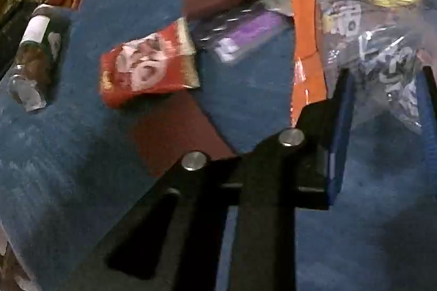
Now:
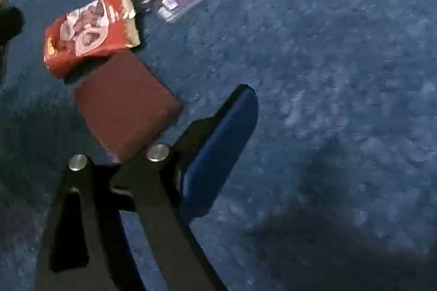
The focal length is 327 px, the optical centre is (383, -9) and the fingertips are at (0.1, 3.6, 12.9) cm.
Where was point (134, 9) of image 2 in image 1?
[193, 46]
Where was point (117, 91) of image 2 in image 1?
[175, 133]
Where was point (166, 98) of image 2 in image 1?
[222, 148]
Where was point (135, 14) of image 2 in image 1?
[193, 52]
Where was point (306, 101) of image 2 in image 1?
[360, 169]
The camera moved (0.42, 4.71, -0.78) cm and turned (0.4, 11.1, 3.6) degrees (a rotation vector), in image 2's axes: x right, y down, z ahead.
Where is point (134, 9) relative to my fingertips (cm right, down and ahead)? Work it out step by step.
Same point in image 1: (193, 46)
Lens distortion: too large to triangulate
Depth ~ 22.0 cm
Right of the camera ~ -21.4 cm
Down from the camera ~ 1.6 cm
Offset = (right, down, depth) - fingertips = (-21.4, 1.6, 22.0) - (0.1, 3.6, 12.9) = (-21.5, -2.0, 9.1) cm
Between the fingers? no
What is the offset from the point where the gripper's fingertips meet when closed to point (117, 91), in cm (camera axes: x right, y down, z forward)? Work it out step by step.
Same point in image 1: (175, 133)
Lens distortion: too large to triangulate
Depth ~ 15.4 cm
Right of the camera ~ -17.6 cm
Down from the camera ~ 6.6 cm
Offset = (right, down, depth) - fingertips = (-17.6, 6.6, 15.4) - (0.1, 3.6, 12.9) = (-17.7, 3.0, 2.5) cm
Between the fingers? no
